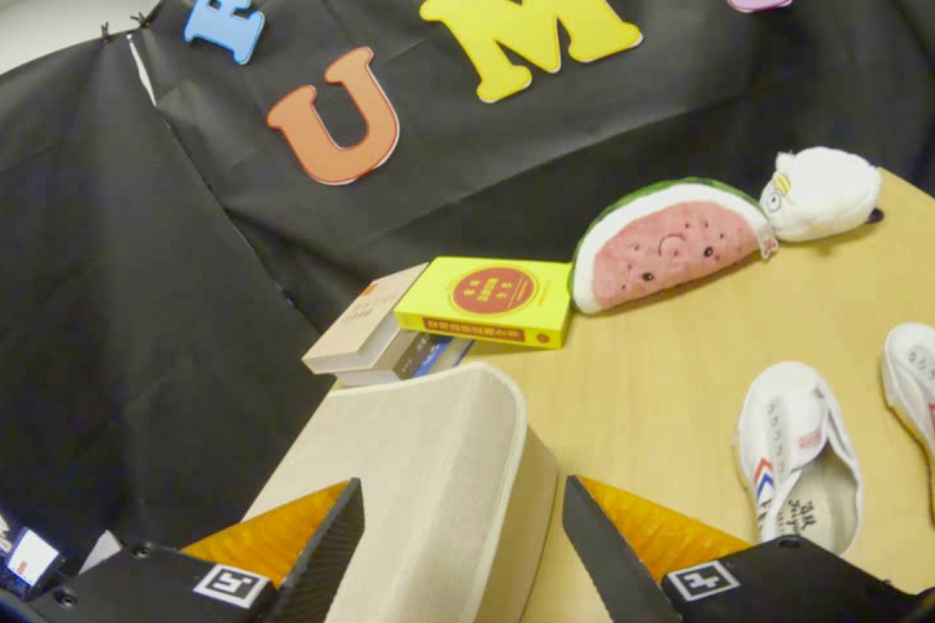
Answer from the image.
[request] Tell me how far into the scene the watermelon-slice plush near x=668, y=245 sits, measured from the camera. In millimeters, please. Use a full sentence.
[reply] Relative to the camera, the watermelon-slice plush near x=668, y=245 sits at a depth of 507 millimeters.
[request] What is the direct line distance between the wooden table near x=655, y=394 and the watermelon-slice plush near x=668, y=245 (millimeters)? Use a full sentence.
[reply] As the crow flies, the wooden table near x=655, y=394 to the watermelon-slice plush near x=668, y=245 is 229 millimeters.
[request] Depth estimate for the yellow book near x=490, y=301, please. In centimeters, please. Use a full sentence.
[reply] In this image, the depth of the yellow book near x=490, y=301 is roughly 64 centimeters.
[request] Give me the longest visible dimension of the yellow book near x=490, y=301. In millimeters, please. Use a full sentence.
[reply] The estimate for the length of the yellow book near x=490, y=301 is 269 millimeters.
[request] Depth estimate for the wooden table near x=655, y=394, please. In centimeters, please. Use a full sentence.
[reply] From the viewpoint of this photo, the wooden table near x=655, y=394 is 41 centimeters away.
